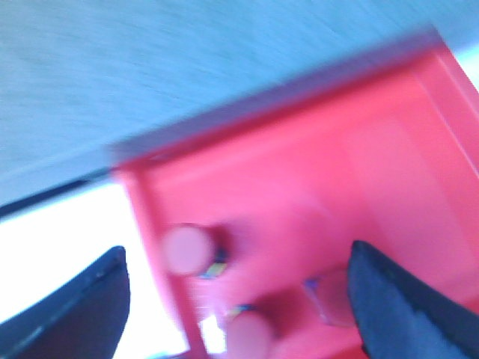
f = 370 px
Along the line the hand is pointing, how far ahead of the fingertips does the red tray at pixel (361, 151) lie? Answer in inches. I'd say 9.2in.
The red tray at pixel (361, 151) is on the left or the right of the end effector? Right for the red tray at pixel (361, 151).
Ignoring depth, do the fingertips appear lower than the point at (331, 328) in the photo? No.
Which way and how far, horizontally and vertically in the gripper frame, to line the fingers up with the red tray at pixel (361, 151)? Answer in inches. Shift 4.4in to the right and 1.3in down.
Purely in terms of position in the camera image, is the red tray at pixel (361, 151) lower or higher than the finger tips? The red tray at pixel (361, 151) is higher in the camera image.
